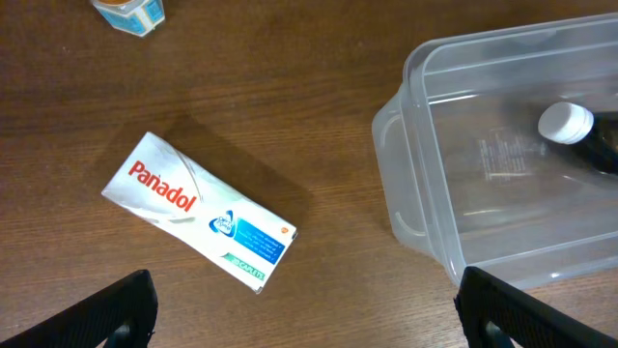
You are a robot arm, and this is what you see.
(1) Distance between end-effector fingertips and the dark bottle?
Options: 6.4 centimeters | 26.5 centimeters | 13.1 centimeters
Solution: 26.5 centimeters
